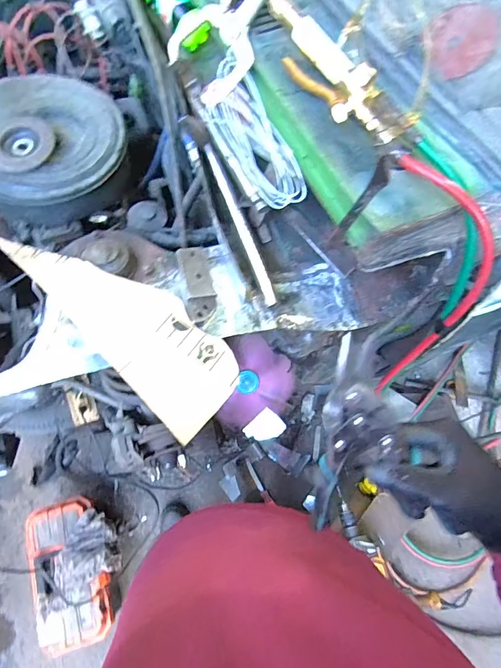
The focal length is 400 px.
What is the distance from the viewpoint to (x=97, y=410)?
134.3cm

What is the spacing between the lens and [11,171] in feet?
1.862

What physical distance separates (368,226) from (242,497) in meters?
1.131

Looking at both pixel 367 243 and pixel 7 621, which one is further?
pixel 7 621

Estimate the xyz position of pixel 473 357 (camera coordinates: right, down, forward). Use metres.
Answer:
(0.928, 0.104, 1.659)

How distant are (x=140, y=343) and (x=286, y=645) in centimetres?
34.7

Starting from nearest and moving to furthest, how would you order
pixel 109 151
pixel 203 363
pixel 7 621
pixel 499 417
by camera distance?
pixel 203 363 → pixel 109 151 → pixel 7 621 → pixel 499 417

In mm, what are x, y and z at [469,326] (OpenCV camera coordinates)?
(910, -28, 1665)

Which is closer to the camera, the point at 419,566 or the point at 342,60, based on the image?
the point at 342,60

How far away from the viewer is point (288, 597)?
0.304 meters

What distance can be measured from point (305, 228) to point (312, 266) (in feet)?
0.211

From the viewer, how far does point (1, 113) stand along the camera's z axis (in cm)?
61.8

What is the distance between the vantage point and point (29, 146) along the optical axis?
58.8cm

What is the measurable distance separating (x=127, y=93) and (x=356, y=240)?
686 mm

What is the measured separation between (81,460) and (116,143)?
3.750ft

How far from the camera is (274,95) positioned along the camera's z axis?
0.572 metres

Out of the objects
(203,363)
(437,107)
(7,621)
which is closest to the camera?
(203,363)

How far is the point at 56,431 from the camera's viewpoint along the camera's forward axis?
1.380 metres

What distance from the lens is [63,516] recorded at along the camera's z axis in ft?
3.853

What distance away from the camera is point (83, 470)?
139.4 centimetres

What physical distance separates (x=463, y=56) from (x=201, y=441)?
49.15 inches

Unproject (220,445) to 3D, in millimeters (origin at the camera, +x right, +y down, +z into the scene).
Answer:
(-109, 411, 1433)

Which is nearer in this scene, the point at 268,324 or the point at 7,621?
the point at 268,324
